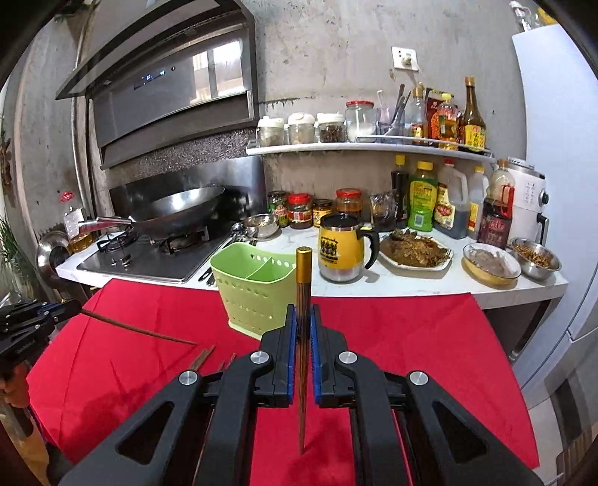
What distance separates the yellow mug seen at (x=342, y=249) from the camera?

approx. 45.2 centimetres

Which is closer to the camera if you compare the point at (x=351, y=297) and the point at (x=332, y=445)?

the point at (x=332, y=445)

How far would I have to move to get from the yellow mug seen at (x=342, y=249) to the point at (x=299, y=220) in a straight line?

approx. 34.8 centimetres

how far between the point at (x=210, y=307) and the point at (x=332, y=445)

approx. 34.9 centimetres

